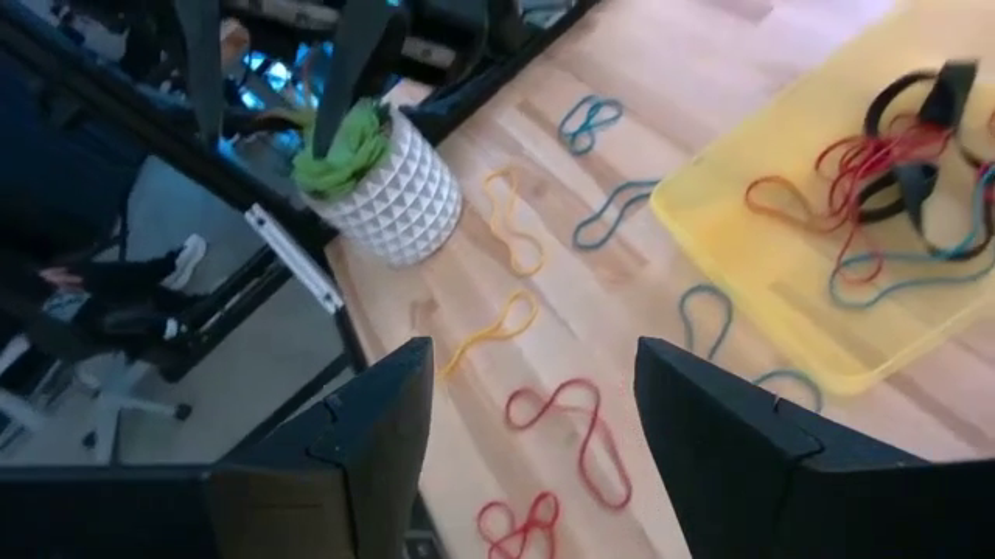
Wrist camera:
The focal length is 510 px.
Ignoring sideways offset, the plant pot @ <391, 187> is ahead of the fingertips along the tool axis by 381 millimeters.
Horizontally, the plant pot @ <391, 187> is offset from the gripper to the left.
